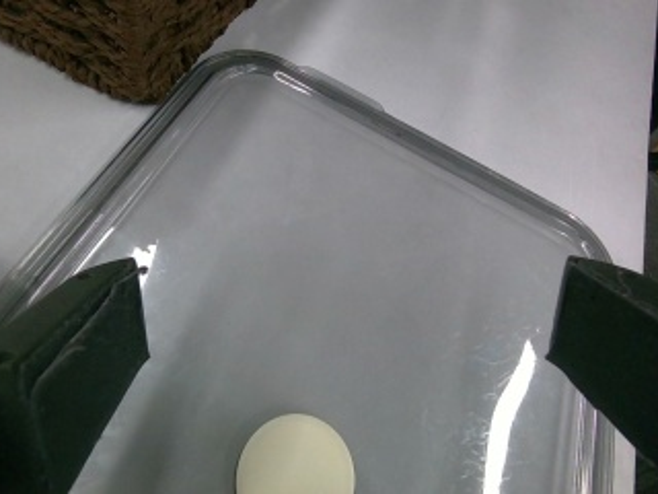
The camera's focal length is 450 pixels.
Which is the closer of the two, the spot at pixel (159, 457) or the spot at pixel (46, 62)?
The spot at pixel (159, 457).
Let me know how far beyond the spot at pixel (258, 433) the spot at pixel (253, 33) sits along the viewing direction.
Around 3.0in.
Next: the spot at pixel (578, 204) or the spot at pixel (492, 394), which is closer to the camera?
The spot at pixel (492, 394).
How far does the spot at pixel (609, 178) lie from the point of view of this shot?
Around 9.5in.
